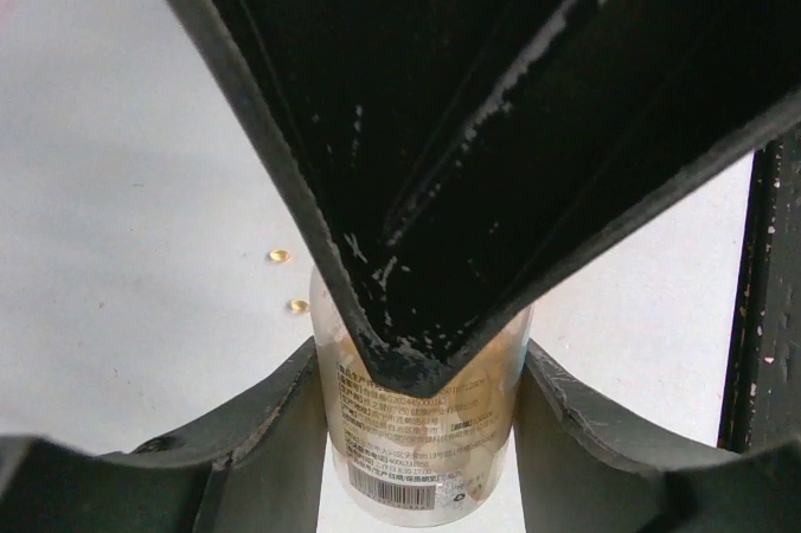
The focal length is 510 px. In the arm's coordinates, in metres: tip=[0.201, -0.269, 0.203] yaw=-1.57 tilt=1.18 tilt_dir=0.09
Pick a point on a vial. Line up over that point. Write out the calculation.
Vial: at (417, 447)
Spot straight below the gripper: (428, 350)
Gap right in the image ≈ 0.006 m, after correcting for the viewing angle (in raw pixels, the point is left of the landing spot)
Gap up in the image ≈ -0.027 m
Image right, in the arm's axes = (cos(yaw), sin(yaw)) = (cos(-1.57), sin(-1.57)) = (0.001, -1.000)
Image up, in the arm's axes = (-sin(yaw), cos(yaw)) = (1.000, 0.001)
Move = gap right · image right + gap up · image up = 0.006 · (0.001, -1.000) + (-0.027) · (1.000, 0.001) = (-0.027, -0.006) m
Goal = tip + move = (0.201, -0.269) + (-0.027, -0.006) = (0.174, -0.275) m
Distance to move = √((-0.027)² + (-0.006)²) = 0.028 m
Lined up before moving (within 0.02 m)? 0.028 ≥ 0.02, so no
